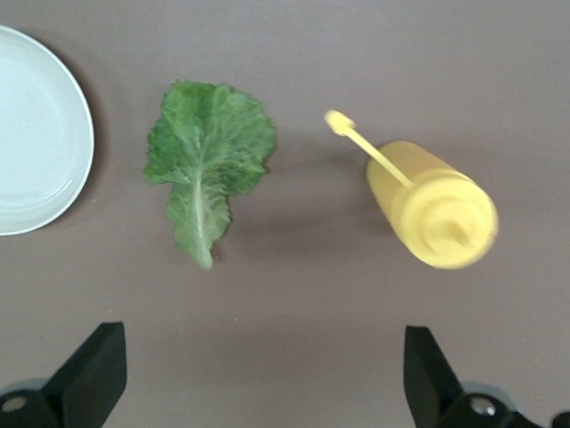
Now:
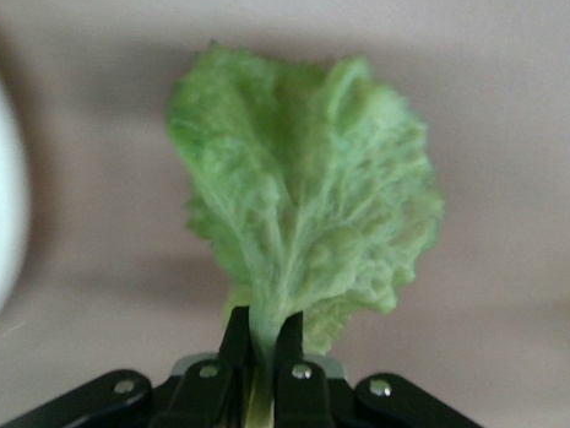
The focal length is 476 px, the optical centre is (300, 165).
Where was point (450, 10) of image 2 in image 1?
[245, 30]
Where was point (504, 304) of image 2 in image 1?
[309, 157]
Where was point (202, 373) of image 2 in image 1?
on the gripper
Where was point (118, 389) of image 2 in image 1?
on the gripper
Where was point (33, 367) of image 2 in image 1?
[101, 221]
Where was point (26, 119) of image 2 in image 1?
[87, 103]
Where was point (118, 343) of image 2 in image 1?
[136, 203]
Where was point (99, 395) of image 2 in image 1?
on the gripper
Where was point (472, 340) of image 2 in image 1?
[299, 178]
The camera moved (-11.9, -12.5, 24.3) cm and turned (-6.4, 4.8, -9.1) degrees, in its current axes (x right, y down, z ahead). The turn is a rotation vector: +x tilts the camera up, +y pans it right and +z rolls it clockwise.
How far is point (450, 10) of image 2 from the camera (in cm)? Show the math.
In image 1: (245, 30)
Lens distortion: small
With the camera's turn undone = (245, 30) rotated by (6.4, -4.8, 9.1) degrees = (229, -42)
Disparity in x = 229 - 450 = -221 px
Pixels from centre = 229 - 300 = -71 px
Depth = (focal length × move right - pixels from centre × move ahead) / disparity = (476 × (-11.9) - (-71) × 24.3) / (-221) = (-5664.4 - (-1725.3)) / (-221) = -3939.1 / (-221) = 17.8 cm
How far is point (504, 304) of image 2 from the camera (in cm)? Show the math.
In image 1: (309, 157)
Lens distortion: small
With the camera's turn undone = (309, 157) rotated by (6.4, -4.8, 9.1) degrees = (275, 102)
Disparity in x = 275 - 504 = -229 px
Pixels from centre = 275 - 300 = -25 px
Depth = (focal length × move right - pixels from centre × move ahead) / disparity = (476 × (-11.9) - (-25) × 24.3) / (-229) = (-5664.4 - (-607.5)) / (-229) = -5056.9 / (-229) = 22.1 cm
